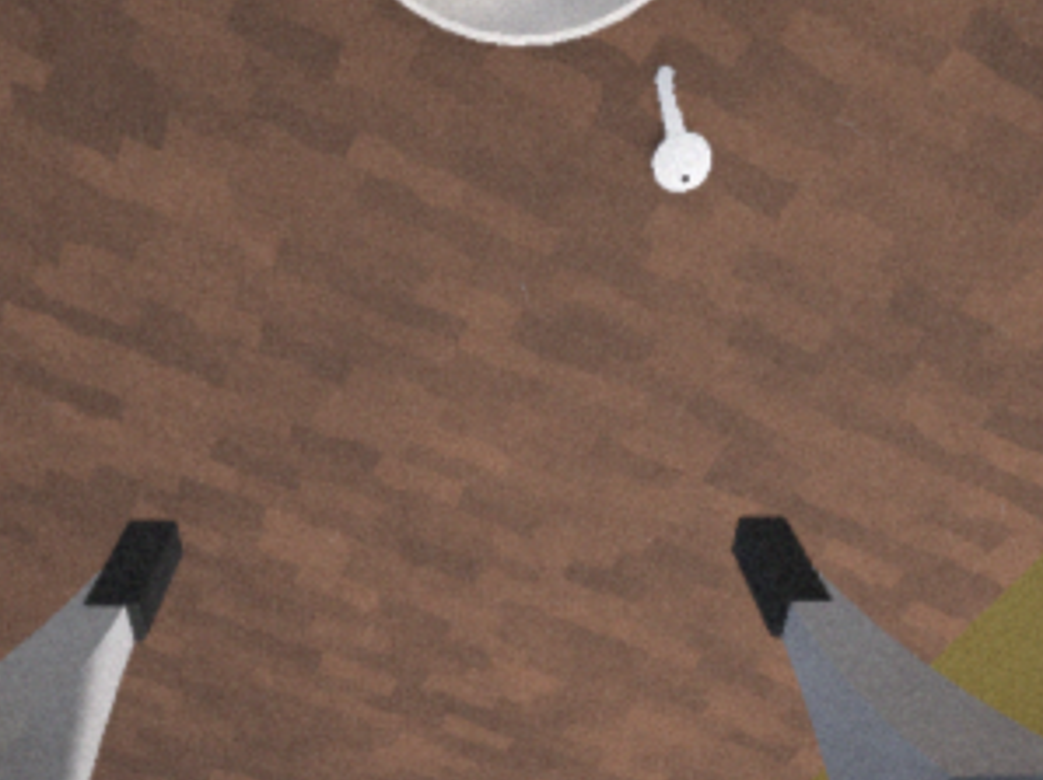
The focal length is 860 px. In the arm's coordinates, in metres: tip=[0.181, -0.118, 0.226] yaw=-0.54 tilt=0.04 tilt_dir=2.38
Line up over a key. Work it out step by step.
Key: pixel (677, 141)
Going straight down, the gripper lands at: (483, 152)
Error right in the picture ≈ 0.083 m
Error up in the picture ≈ 0.005 m
Picture right, in the arm's axes = (cos(yaw), sin(yaw)) = (cos(-0.54), sin(-0.54)) = (0.858, -0.514)
Picture up, in the arm's axes = (-sin(yaw), cos(yaw)) = (0.514, 0.858)
Move = error right * picture right + error up * picture up = 0.083 * (0.858, -0.514) + 0.005 * (0.514, 0.858) = (0.074, -0.038) m
New position = tip + move = (0.181, -0.118) + (0.074, -0.038) = (0.255, -0.156) m
Distance to move = sqrt(0.074^2 + (-0.038)^2) = 0.083 m
Lined up to begin with (within 0.02 m)? 0.083 >= 0.02, so no
